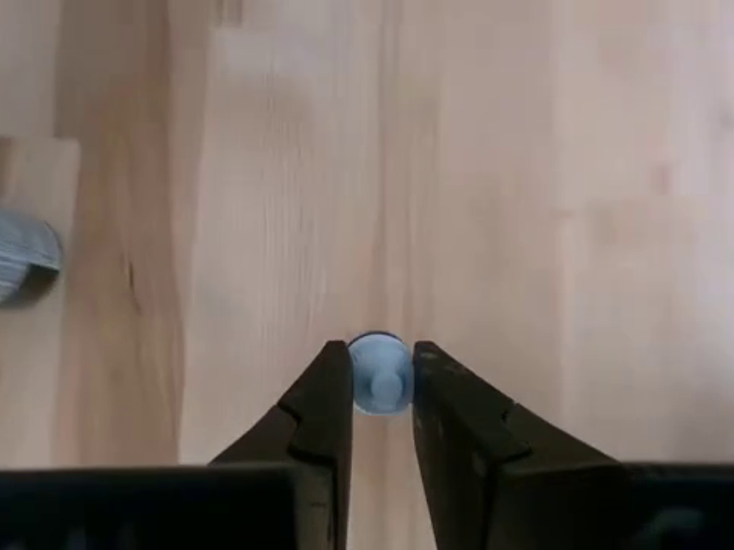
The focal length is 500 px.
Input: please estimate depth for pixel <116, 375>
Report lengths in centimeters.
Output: approx. 16.4 cm
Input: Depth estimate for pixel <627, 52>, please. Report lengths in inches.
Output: approx. 7.8 in
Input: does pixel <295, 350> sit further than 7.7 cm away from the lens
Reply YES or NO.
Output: YES
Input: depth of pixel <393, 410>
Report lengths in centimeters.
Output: approx. 10.2 cm
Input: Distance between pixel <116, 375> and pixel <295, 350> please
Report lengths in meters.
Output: approx. 0.062 m
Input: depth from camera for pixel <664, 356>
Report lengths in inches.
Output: approx. 7.3 in
